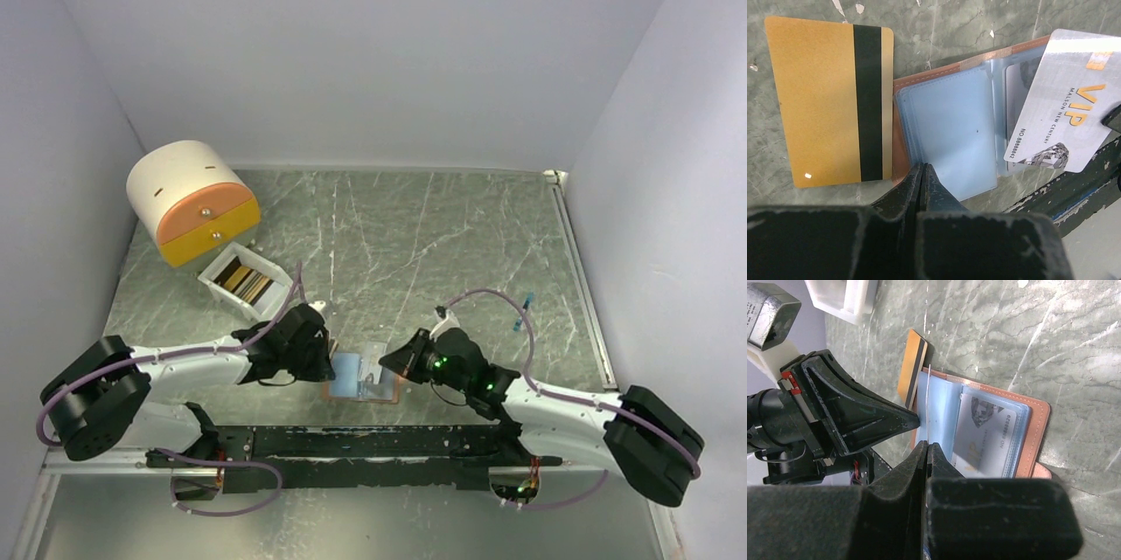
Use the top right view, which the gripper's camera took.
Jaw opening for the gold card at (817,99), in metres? approx. 0.054 metres
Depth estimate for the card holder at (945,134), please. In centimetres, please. approx. 14.2 centimetres
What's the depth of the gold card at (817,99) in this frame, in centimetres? approx. 11.2 centimetres
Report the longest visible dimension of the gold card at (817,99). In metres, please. approx. 0.085 metres
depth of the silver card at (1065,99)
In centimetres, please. approx. 12.5 centimetres
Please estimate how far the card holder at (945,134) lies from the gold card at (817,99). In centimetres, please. approx. 7.4 centimetres
